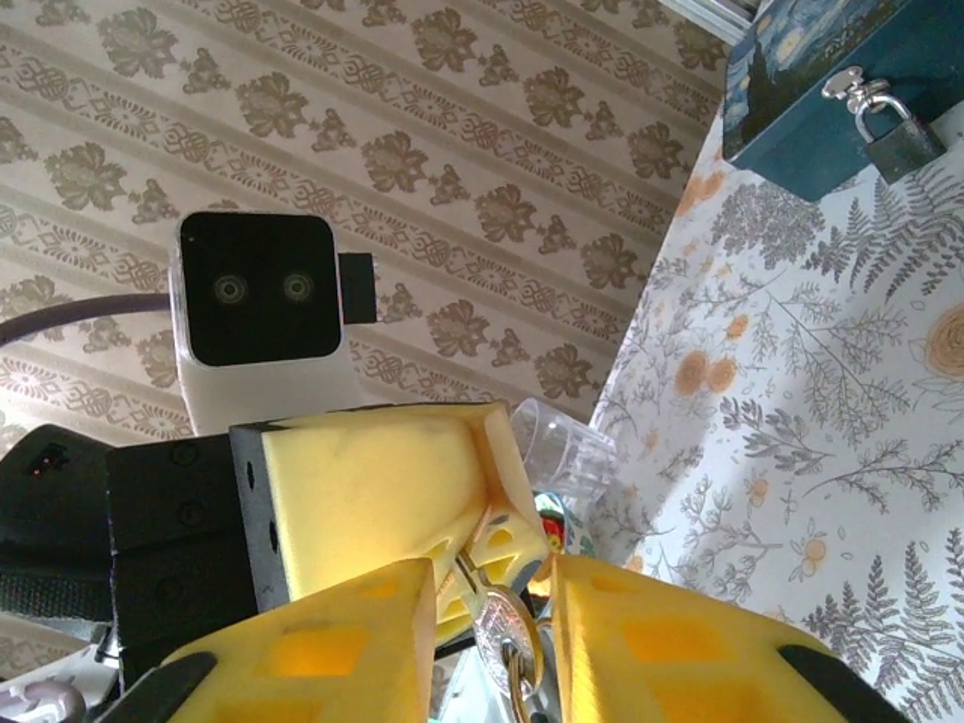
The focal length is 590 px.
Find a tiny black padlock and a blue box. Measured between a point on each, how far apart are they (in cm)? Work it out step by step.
Tiny black padlock: pixel (901, 151), depth ≈ 33.5 cm
Blue box: pixel (794, 136), depth ≈ 37.1 cm
Gap in the image plane ≈ 4.8 cm
Depth gap = 37.1 − 33.5 = 3.6 cm
Total distance = √(gap in the image plane² + depth gap²) = √(4.8² + 3.6²) = 6.0 cm
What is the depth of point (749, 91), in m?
0.409
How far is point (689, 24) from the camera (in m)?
0.685
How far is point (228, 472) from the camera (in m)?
0.141
